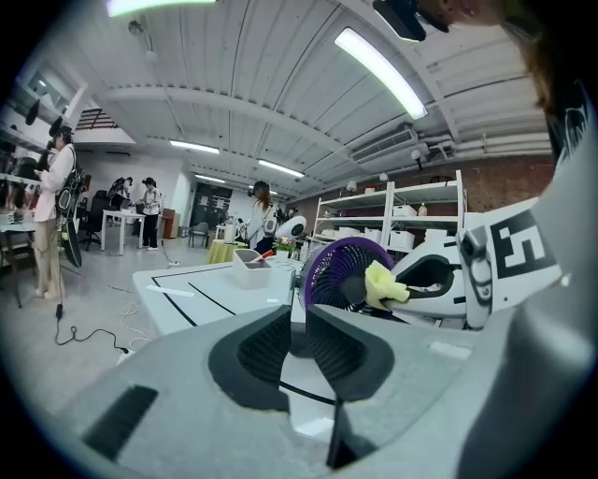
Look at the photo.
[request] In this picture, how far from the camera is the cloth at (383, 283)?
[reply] roughly 0.14 metres
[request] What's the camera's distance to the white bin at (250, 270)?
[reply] roughly 0.36 metres
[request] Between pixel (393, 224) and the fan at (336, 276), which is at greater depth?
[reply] pixel (393, 224)
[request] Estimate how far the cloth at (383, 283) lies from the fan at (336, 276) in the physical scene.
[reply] roughly 0.06 metres
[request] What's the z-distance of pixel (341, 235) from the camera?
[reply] roughly 2.63 metres
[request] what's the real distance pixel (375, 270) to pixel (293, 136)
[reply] roughly 3.12 metres
